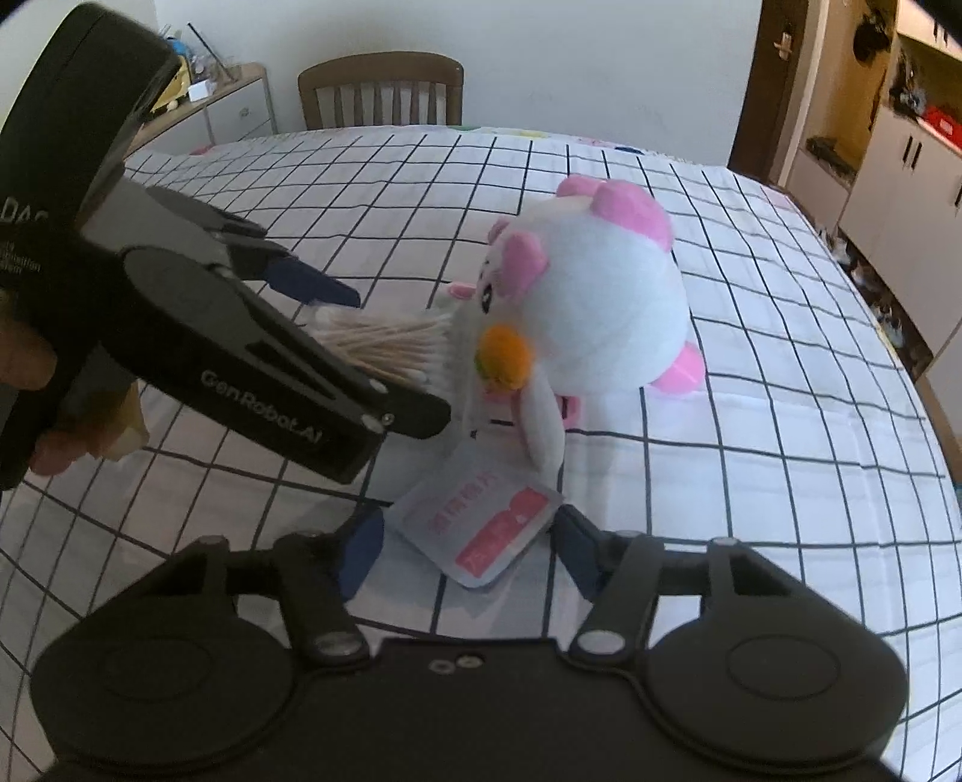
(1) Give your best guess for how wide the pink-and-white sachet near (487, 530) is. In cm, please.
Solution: Around 4.9 cm across.
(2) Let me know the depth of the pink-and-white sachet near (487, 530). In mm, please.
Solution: Estimated at 154 mm.
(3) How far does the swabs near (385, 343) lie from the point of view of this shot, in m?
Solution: 0.194 m.
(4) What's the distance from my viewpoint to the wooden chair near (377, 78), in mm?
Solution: Roughly 832 mm from the viewpoint.
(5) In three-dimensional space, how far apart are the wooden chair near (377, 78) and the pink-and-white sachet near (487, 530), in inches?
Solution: ~43.2 in
